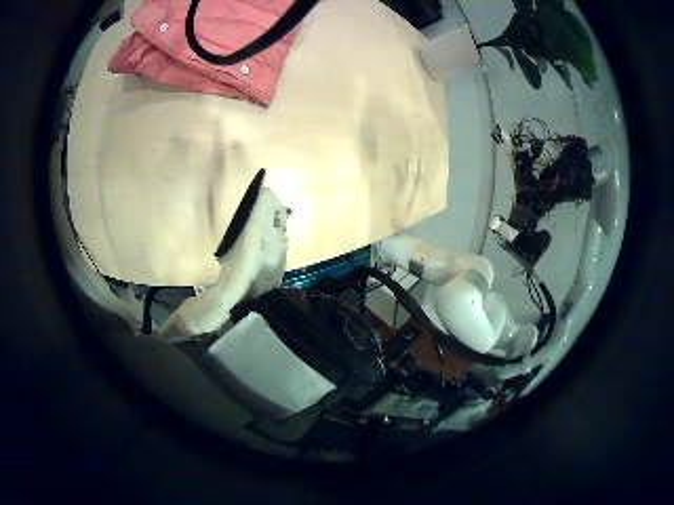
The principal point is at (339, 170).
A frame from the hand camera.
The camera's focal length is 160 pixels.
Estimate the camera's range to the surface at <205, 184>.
7.5 inches.
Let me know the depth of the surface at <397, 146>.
16.0 inches.
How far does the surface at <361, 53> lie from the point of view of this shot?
12.9 inches.
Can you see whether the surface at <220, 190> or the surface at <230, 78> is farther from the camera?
The surface at <220, 190>.
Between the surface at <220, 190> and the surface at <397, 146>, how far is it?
15.7 inches.
